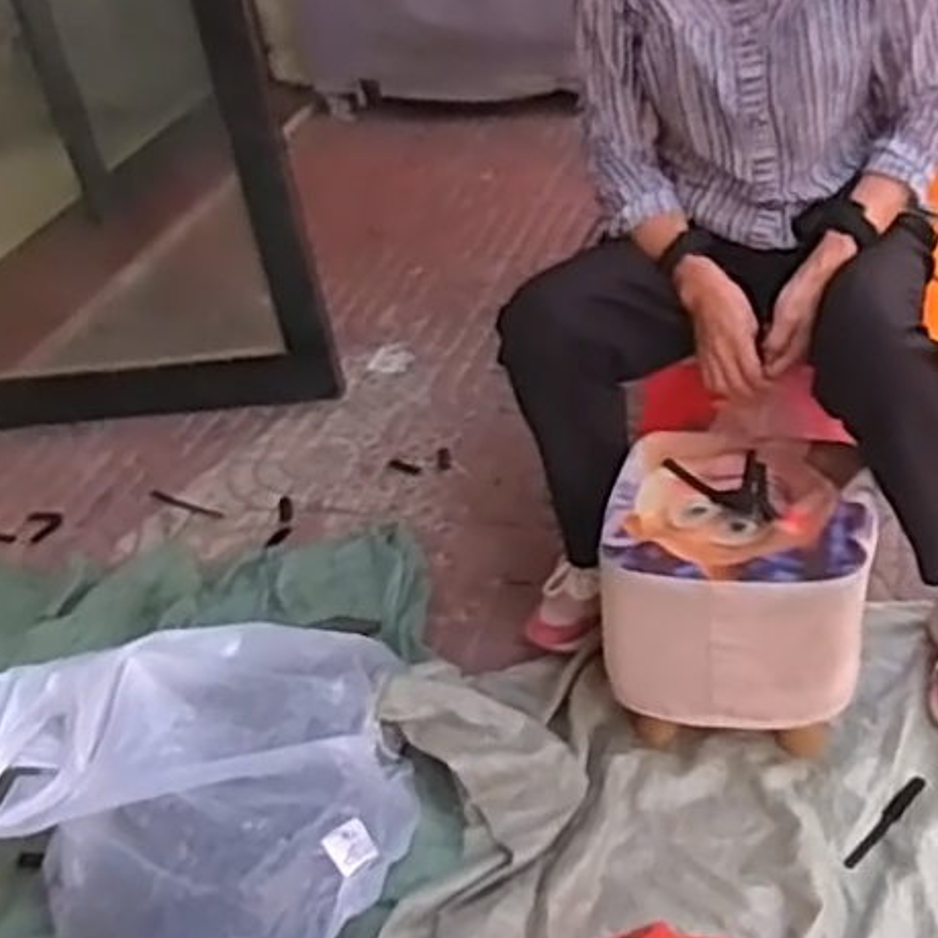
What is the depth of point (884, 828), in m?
1.190
